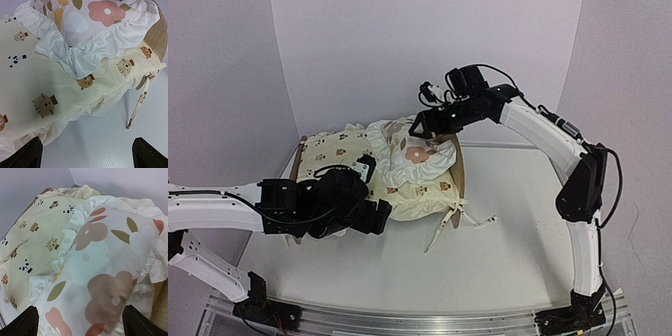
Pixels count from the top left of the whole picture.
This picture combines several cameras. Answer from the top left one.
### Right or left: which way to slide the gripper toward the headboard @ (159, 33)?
Right.

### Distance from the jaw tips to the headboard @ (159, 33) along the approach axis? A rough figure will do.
About 6 inches.

